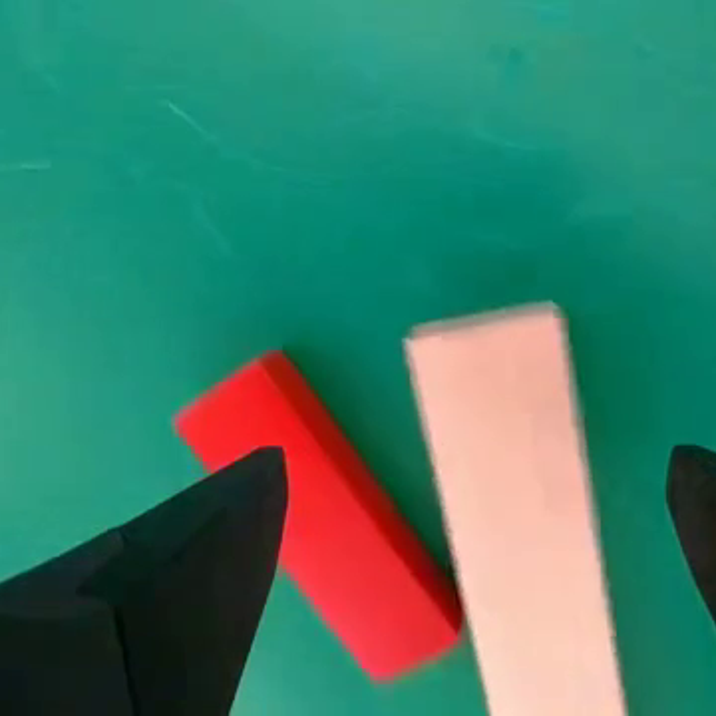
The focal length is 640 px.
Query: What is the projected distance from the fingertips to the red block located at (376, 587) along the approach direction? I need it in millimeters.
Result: 18 millimetres
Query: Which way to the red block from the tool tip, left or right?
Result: left
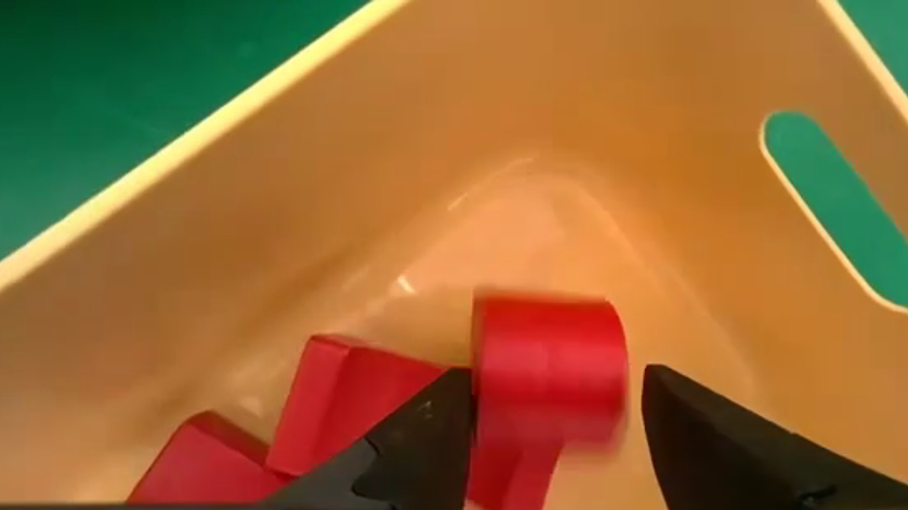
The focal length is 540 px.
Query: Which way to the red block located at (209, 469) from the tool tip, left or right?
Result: left
